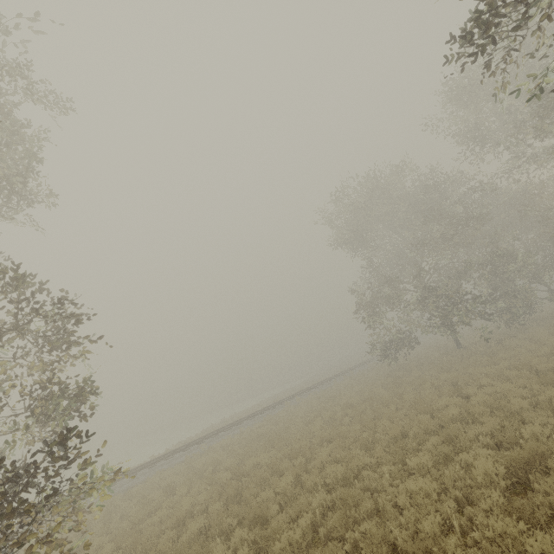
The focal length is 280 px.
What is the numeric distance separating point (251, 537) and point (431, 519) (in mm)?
4202

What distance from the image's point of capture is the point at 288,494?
807 cm

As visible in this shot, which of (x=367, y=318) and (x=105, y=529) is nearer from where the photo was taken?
(x=105, y=529)

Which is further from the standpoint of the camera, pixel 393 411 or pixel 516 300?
pixel 516 300

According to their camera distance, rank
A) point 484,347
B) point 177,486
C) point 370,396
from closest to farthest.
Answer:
1. point 177,486
2. point 370,396
3. point 484,347

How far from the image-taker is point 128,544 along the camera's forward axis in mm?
8578

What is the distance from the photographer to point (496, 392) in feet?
35.1

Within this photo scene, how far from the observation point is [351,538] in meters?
5.71

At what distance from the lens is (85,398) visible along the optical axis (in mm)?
8031

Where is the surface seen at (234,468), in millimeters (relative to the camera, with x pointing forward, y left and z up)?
(12156, 1880, -8414)

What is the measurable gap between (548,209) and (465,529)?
20850 millimetres

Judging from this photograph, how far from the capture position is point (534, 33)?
389cm

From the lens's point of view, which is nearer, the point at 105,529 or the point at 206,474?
the point at 105,529

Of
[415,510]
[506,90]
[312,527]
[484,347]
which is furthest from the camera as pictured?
[484,347]

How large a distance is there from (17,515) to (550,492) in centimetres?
966

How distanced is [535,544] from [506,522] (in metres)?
0.40

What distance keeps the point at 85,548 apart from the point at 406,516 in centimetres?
695

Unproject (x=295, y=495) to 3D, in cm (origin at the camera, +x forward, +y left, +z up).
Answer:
(821, -55, -648)

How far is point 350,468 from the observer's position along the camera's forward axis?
8867 mm

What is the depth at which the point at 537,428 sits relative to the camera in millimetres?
6715

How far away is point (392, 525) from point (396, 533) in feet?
0.97

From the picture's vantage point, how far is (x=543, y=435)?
6680 mm
